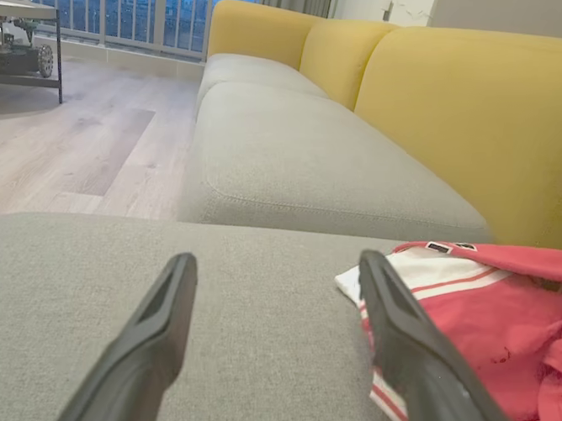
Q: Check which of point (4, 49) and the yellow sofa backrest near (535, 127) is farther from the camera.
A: point (4, 49)
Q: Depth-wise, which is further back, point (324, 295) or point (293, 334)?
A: point (324, 295)
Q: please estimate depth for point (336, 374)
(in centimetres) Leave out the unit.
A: 28.7
